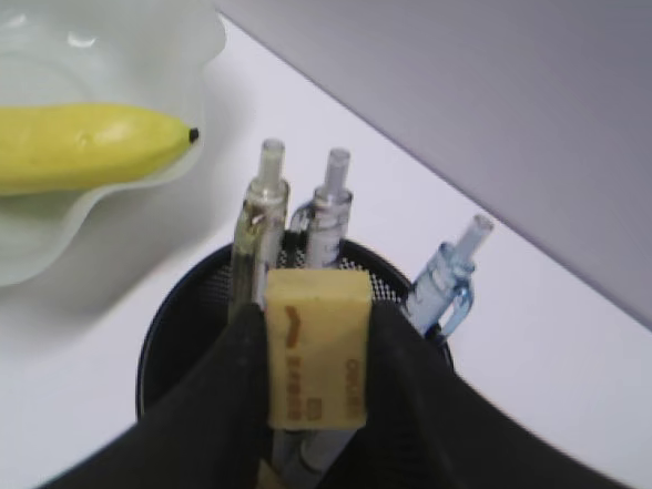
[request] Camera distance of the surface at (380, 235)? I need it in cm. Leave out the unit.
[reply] 27.5
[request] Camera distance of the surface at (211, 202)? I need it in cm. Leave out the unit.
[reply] 26.2
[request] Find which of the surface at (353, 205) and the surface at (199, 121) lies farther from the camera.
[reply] surface at (353, 205)
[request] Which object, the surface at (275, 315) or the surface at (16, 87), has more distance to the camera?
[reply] surface at (16, 87)
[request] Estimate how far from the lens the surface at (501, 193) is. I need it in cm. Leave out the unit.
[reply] 28.5
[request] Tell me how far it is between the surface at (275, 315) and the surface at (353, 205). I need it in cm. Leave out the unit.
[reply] 17.5
